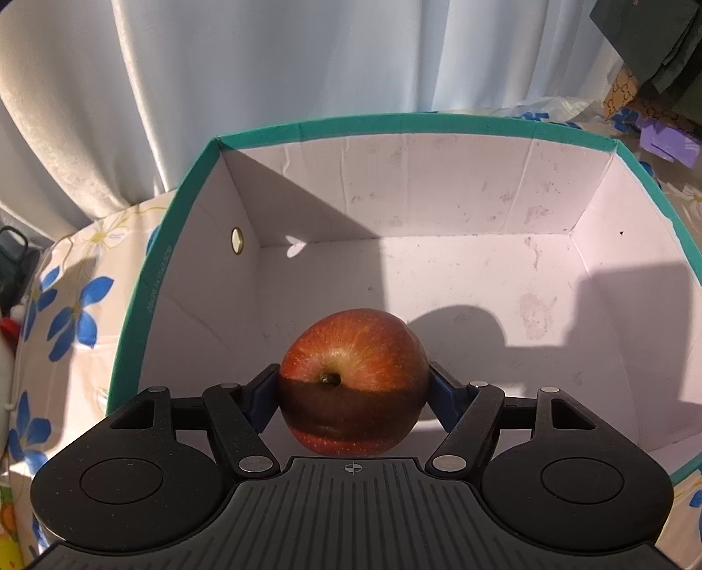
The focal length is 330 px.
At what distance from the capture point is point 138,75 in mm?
198

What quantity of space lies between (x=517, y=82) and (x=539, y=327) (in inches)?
14.11

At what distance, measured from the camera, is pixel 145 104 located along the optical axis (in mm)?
226

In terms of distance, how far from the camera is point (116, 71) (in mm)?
191

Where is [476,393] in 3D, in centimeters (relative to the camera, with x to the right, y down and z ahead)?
(4.0, 3.3, 9.5)

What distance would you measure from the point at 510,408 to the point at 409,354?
0.142 feet

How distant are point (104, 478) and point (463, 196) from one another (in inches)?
9.63

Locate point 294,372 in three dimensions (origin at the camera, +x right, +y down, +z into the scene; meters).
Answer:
(-0.021, 0.031, 0.118)

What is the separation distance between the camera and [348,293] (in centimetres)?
23.3

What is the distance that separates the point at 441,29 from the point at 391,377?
0.38m

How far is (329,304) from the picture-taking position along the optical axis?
0.753 feet

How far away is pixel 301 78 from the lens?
0.969 ft

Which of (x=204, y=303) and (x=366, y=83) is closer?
(x=204, y=303)

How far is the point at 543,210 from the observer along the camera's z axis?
0.23 meters

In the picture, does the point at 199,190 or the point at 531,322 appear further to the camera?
the point at 531,322

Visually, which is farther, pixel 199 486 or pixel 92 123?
pixel 92 123

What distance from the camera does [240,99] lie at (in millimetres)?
284

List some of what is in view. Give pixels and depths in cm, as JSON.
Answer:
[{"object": "red apple", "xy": [353, 351], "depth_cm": 11.4}, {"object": "teal box", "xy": [307, 127], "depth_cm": 17.4}]
